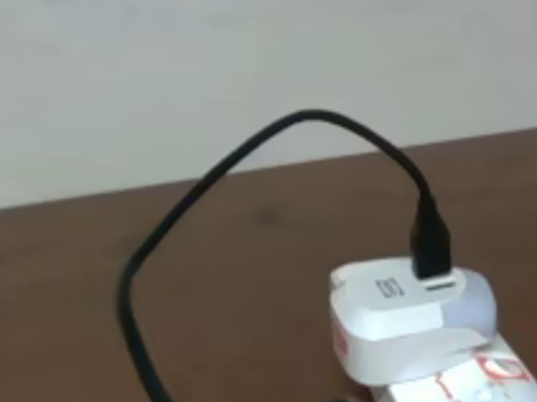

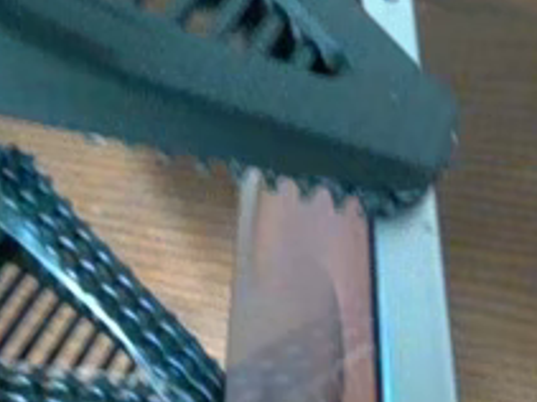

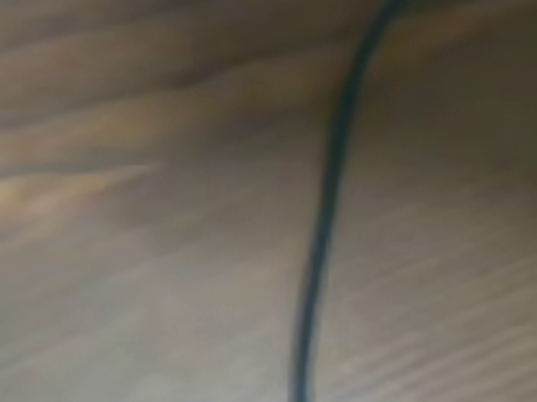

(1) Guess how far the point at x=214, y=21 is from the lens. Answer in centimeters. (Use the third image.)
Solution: 26.7
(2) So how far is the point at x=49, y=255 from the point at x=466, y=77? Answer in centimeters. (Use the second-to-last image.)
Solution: 15.5
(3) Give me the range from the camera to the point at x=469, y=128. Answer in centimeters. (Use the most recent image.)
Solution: 26.4
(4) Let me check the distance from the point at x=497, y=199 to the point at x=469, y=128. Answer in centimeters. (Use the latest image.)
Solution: 2.4
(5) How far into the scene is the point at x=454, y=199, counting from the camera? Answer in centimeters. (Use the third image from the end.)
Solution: 54.4
